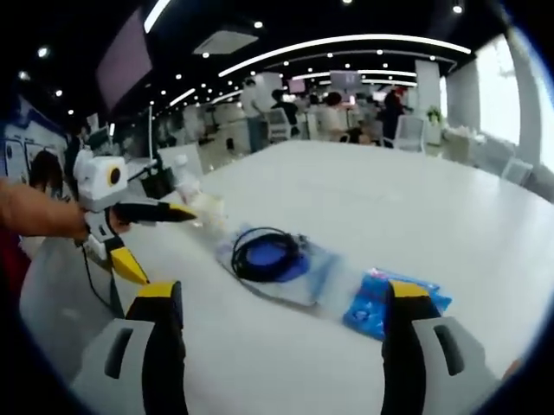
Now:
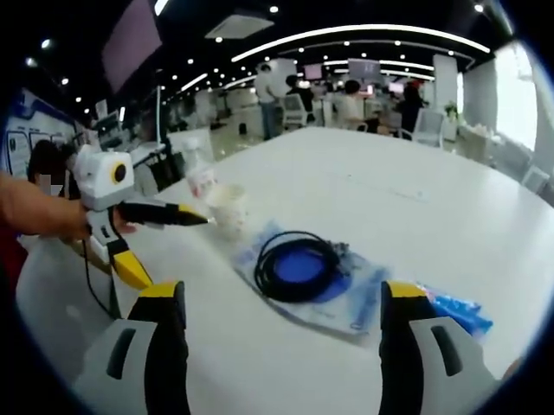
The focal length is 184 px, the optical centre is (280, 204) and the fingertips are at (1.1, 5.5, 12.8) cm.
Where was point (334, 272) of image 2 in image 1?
[293, 257]
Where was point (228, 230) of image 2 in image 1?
[211, 230]
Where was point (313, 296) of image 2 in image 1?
[277, 276]
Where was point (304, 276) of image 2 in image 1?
[269, 261]
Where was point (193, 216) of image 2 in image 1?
[183, 213]
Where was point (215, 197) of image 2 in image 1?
[201, 203]
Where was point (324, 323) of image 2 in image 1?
[286, 297]
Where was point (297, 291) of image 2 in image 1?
[264, 273]
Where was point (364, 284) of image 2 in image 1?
[319, 267]
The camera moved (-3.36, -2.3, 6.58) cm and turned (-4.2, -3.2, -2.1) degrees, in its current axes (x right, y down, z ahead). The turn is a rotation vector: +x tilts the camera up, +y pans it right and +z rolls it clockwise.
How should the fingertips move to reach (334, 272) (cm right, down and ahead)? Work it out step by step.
Match in image 1: (293, 257)
Lens distortion: too large to triangulate
Depth by eye ≈ 21.3 cm
Right of the camera ≈ 6.8 cm
Down from the camera ≈ 8.5 cm
Offset = (right, down, depth) − fingertips = (6.8, 8.5, 21.3) − (1.1, 5.5, 12.8) = (5.7, 3.0, 8.5) cm
Between the fingers? no
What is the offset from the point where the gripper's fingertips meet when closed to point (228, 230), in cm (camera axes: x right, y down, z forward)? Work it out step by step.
Match in image 1: (211, 230)
Lens distortion: small
With the camera's turn undone = (211, 230) rotated by (4.2, 3.2, 2.1) degrees = (222, 214)
Disparity in y = 214 − 230 = -16 px
Pixels from centre = 214 − 204 = 10 px
Depth = (focal length × move down − pixels from centre × move ahead) ÷ disparity = (184 × (-2.3) − 10 × 6.58) ÷ (-16) = (-423.2 − 65.8) ÷ (-16) = -489 ÷ (-16) = 30.6 cm
Right of the camera ≈ -8.8 cm
Down from the camera ≈ 4.5 cm
Offset = (right, down, depth) − fingertips = (-8.8, 4.5, 30.6) − (1.1, 5.5, 12.8) = (-9.9, -1.0, 17.8) cm
Between the fingers? no
